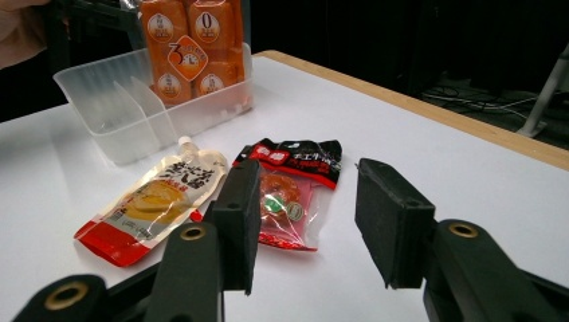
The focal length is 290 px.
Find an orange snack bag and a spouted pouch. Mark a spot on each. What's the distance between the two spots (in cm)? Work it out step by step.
Orange snack bag: pixel (195, 50), depth ≈ 40.6 cm
Spouted pouch: pixel (150, 201), depth ≈ 27.6 cm
Difference across the image ≈ 19.4 cm
Depth difference = 40.6 - 27.6 = 13.0 cm
Total distance = √(difference across the image² + depth difference²) = √(19.4² + 13.0²) = 23.4 cm
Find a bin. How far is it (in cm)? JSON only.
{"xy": [101, 101], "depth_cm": 42.3}
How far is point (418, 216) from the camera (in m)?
0.071
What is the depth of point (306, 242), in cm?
24.6
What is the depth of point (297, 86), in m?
0.505
